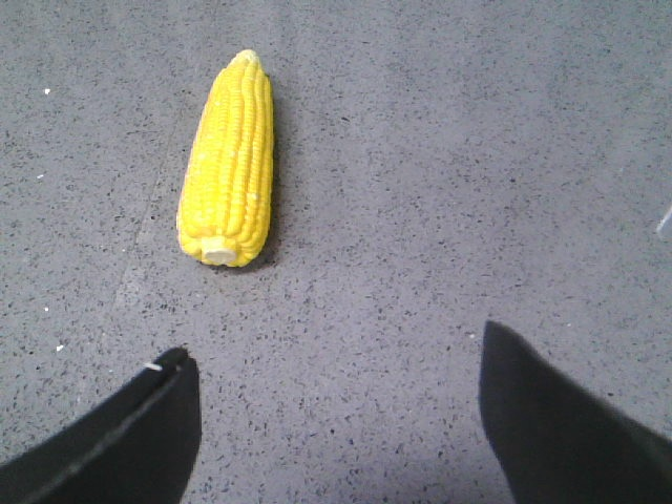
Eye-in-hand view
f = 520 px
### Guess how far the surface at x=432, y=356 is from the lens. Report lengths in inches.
10.7 inches

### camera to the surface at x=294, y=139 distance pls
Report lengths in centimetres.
37.2 centimetres

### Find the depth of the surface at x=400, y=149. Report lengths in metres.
0.364 metres

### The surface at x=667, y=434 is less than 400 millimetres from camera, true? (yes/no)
yes

